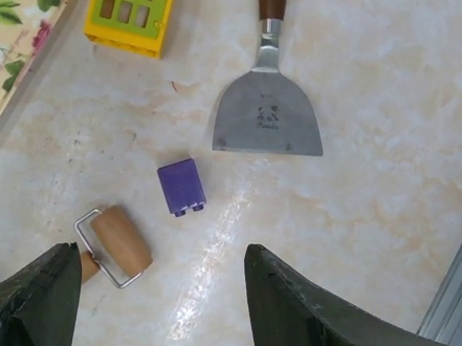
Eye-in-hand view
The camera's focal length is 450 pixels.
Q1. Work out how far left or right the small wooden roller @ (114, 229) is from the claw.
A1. 0.04 metres to the left

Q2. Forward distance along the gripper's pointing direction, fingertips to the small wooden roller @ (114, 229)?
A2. 0.14 metres

